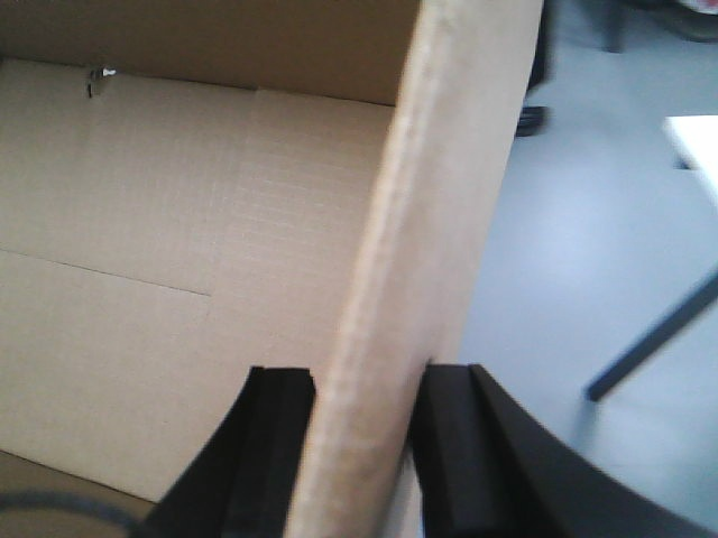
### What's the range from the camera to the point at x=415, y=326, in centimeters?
Roughly 9.5 cm from the viewpoint.

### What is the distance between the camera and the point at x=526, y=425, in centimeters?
Somewhere near 8.8 cm.

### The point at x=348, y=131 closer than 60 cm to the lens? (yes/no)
Yes

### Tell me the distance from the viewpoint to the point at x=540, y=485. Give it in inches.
The point at x=540, y=485 sits about 2.8 in away.

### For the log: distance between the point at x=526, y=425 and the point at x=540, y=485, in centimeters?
Close to 1.7 cm.

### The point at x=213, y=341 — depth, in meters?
Looks like 0.335 m.

